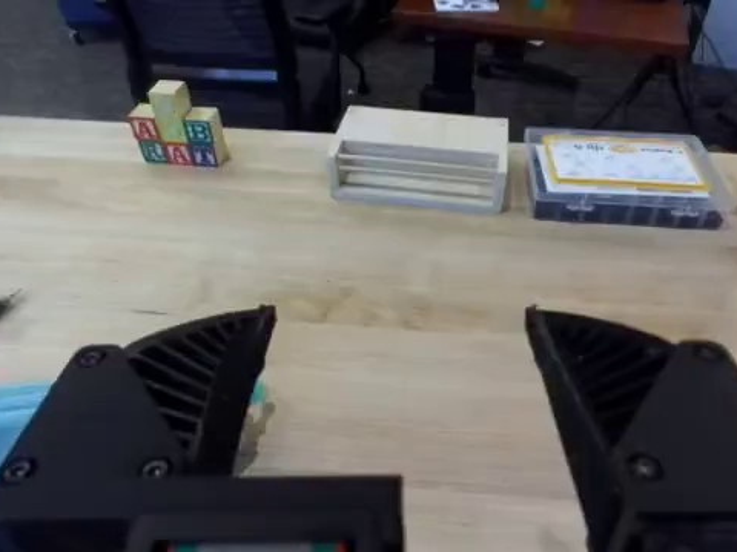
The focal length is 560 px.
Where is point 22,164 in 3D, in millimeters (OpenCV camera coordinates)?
(-402, -130, 671)

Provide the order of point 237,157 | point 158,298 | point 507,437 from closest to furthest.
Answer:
point 507,437, point 158,298, point 237,157

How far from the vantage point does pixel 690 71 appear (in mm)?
2678

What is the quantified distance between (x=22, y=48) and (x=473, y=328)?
323.2 cm

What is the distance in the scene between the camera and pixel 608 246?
0.546 meters

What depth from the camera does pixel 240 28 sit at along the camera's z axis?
1.353m

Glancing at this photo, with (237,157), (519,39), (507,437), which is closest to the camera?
(507,437)

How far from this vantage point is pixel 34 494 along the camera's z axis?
0.348 ft

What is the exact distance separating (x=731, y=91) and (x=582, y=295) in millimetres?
2646

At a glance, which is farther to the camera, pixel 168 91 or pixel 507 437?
pixel 168 91

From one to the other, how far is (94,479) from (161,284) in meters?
0.434

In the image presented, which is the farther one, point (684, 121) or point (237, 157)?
point (684, 121)

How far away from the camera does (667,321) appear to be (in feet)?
1.552

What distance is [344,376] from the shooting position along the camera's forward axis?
44.2 centimetres

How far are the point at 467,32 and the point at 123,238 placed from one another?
1.091 metres

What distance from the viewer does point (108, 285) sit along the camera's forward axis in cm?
51.9

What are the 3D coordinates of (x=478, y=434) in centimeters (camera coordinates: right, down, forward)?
(7.9, 11.4, 40.2)

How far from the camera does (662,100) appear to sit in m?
2.450

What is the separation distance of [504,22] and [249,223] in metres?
1.034

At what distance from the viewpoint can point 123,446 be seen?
11.7cm

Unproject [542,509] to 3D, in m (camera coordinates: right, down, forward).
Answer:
(0.114, 0.153, 0.363)

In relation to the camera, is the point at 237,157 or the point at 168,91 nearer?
the point at 168,91

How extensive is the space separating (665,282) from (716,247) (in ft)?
0.281
